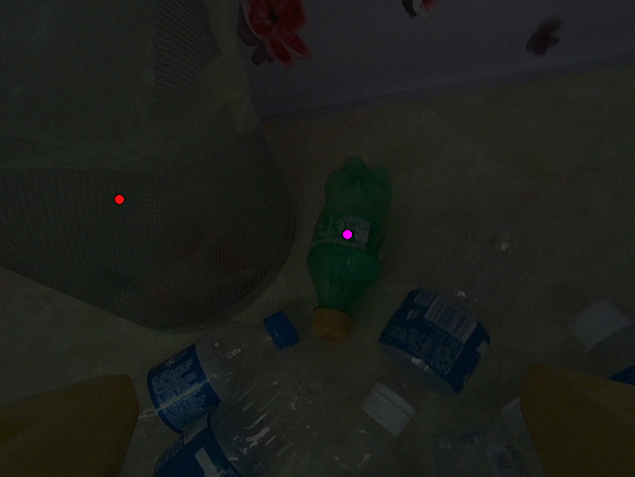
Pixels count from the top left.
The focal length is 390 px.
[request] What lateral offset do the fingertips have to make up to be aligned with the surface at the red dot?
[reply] That's 4.5 inches to the left.
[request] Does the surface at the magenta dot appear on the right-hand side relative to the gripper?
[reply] Yes.
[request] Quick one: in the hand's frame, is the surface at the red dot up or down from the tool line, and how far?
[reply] Estimate: 0.1 inches up.
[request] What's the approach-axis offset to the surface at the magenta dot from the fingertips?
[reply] 8.1 inches forward.
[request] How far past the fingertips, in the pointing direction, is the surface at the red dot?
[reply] About 5.3 inches, forward only.
